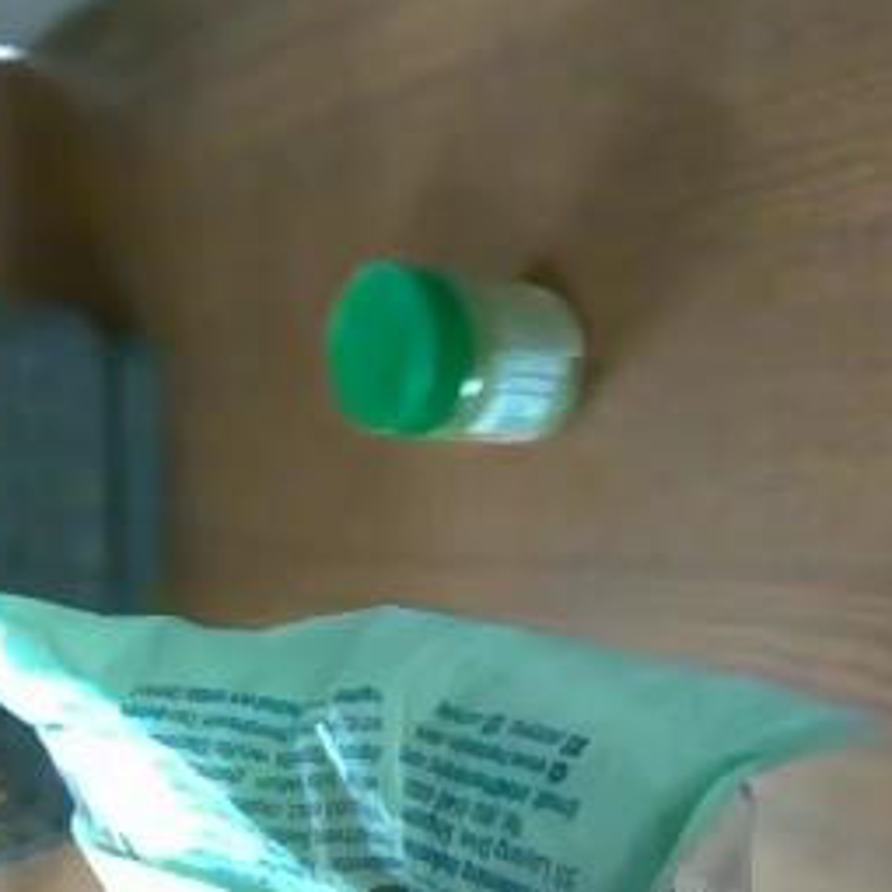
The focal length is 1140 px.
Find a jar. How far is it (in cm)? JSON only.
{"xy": [452, 351], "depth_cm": 41.8}
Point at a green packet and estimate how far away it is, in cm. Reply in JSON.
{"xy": [466, 760], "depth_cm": 8.9}
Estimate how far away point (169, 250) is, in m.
0.74
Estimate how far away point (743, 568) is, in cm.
41.4
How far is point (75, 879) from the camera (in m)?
0.88
